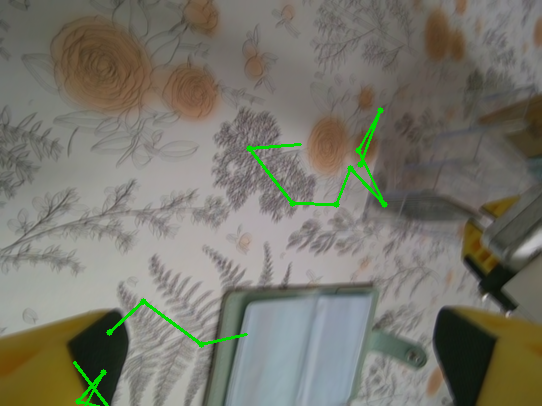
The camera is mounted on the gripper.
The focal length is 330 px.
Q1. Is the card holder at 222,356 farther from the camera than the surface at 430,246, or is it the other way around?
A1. The surface at 430,246.

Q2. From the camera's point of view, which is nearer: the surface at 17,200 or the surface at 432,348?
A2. The surface at 17,200.

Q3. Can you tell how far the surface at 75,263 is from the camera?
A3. 14.8 cm.

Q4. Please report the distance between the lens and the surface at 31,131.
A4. 13.2 cm.

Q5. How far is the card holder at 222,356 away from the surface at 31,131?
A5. 15.5 cm.

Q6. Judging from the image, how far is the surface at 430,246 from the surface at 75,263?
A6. 33.1 cm.

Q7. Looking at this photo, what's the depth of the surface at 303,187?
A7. 22.7 cm.

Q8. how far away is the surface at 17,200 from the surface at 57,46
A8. 6.5 cm.

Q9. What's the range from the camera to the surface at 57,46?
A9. 13.3 cm.

